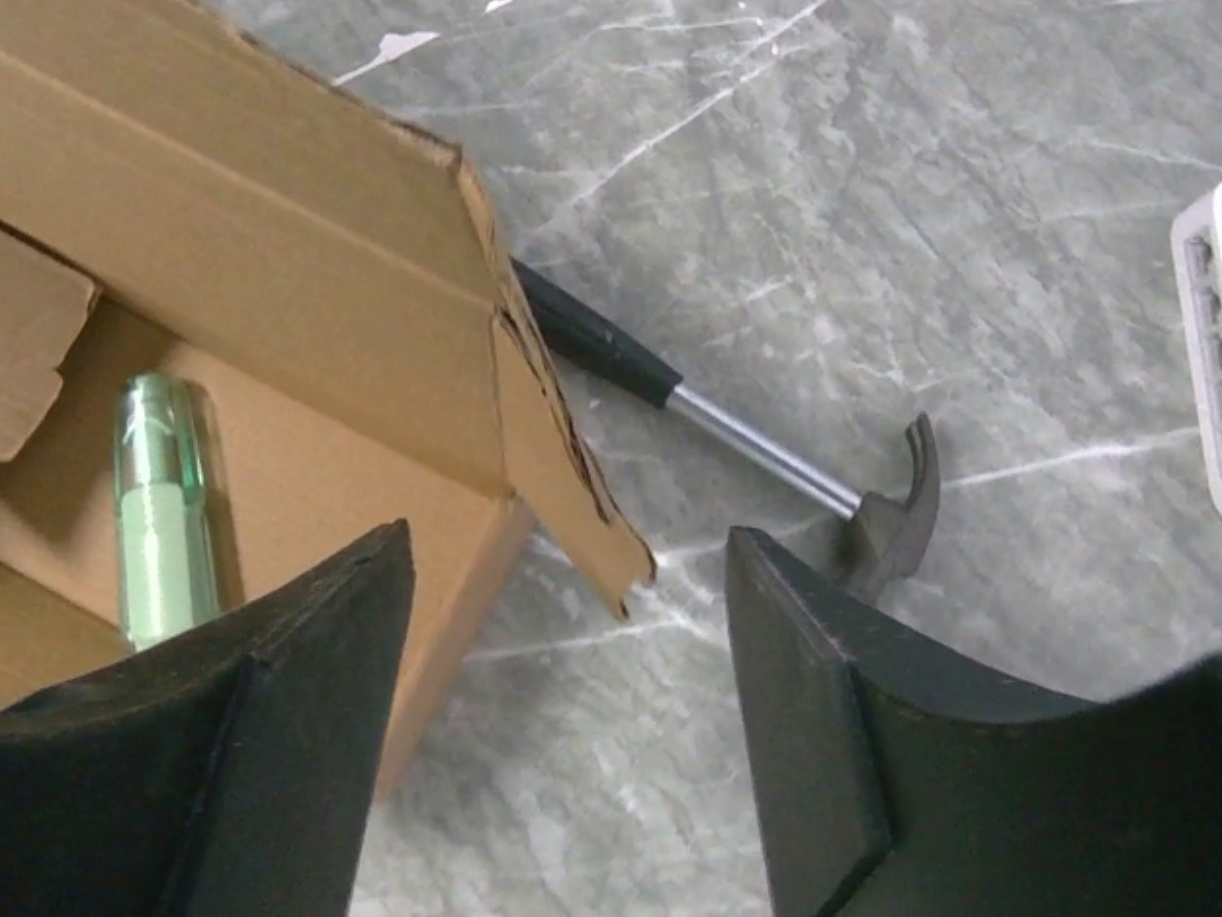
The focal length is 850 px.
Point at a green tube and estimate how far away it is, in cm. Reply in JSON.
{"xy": [169, 583], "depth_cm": 26.5}
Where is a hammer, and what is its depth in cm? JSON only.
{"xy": [888, 524], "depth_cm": 24.2}
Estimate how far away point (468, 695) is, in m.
0.255
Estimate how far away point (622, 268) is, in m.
0.279
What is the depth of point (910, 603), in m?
0.253
